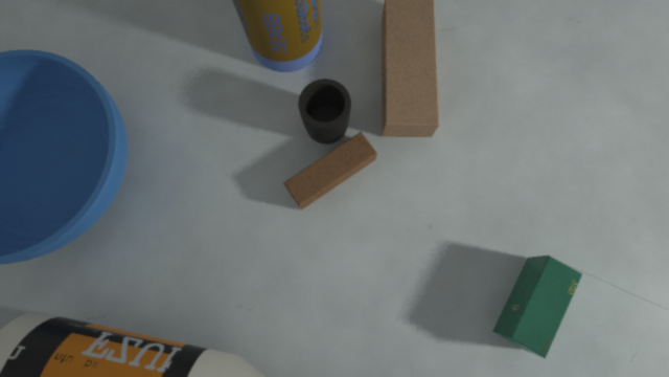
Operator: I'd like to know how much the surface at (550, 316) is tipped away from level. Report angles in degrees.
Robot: 0
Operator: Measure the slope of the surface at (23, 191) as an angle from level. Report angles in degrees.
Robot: 0
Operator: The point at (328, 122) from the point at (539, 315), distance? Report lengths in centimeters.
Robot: 17
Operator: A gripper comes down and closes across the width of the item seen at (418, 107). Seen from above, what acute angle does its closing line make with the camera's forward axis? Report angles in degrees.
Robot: 89
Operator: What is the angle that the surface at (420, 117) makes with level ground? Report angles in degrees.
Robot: 1
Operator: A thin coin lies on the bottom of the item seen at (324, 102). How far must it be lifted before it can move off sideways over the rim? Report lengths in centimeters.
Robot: 3
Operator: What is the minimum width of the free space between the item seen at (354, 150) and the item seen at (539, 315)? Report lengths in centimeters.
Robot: 12
